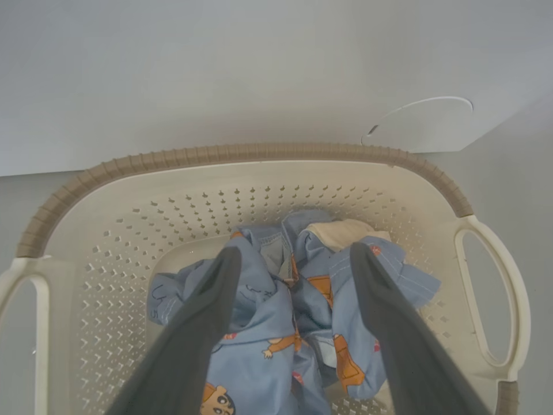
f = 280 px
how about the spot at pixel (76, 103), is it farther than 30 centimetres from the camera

nope

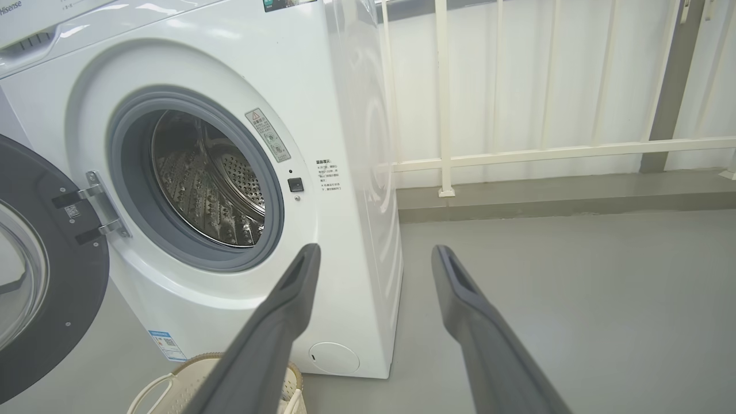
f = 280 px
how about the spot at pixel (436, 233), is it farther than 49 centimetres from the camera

yep

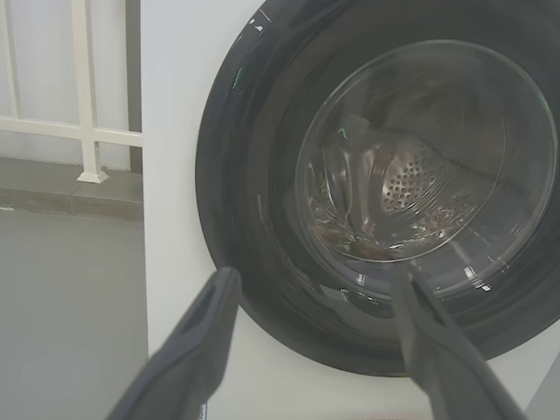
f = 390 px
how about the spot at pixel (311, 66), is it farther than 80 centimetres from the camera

nope

